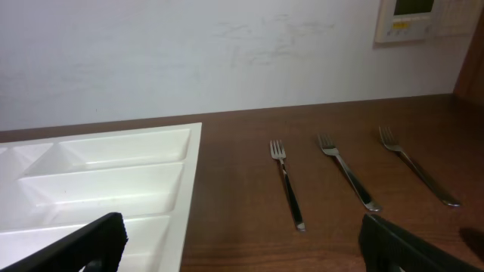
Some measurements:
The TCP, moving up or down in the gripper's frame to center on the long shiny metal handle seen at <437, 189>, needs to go 14 cm down.
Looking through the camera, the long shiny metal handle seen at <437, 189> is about 34 cm away.
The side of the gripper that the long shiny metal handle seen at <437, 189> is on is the right.
